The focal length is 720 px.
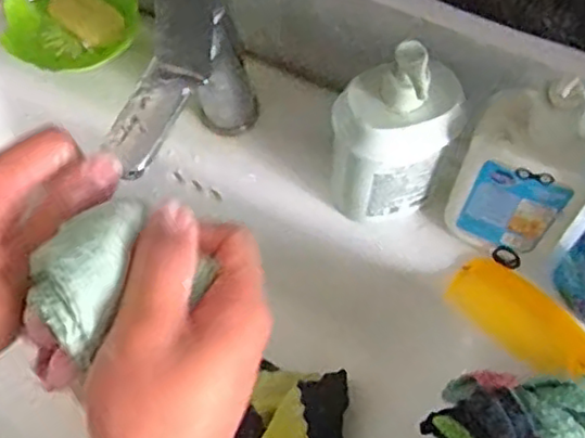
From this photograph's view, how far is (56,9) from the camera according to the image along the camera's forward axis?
619mm

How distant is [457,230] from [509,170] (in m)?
0.090

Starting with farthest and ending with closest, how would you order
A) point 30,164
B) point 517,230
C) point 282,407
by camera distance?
point 282,407
point 517,230
point 30,164

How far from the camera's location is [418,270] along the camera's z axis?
56.5cm

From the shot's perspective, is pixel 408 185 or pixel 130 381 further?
pixel 408 185

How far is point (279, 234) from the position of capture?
1.995 feet

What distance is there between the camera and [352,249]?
58.8 cm

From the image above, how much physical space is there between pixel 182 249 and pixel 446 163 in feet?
1.003

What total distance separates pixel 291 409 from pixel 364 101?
0.254m

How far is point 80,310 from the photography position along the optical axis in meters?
0.271

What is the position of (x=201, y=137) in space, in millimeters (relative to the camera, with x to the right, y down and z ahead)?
(-77, -69, 603)

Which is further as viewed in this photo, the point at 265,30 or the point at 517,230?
the point at 265,30

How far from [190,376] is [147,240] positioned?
0.061 meters

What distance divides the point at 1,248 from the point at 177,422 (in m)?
0.102

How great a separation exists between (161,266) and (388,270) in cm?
31.7

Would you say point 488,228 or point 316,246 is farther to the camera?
point 316,246

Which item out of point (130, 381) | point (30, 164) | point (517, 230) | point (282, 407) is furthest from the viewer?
point (282, 407)

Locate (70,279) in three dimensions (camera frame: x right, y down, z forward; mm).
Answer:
(-85, 23, 272)

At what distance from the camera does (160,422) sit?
26.6 centimetres

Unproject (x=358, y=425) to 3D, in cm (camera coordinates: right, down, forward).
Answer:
(5.3, 16.7, 58.2)

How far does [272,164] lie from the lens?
1.973 ft

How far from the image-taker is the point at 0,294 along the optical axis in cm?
29.6

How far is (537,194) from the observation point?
0.477 meters
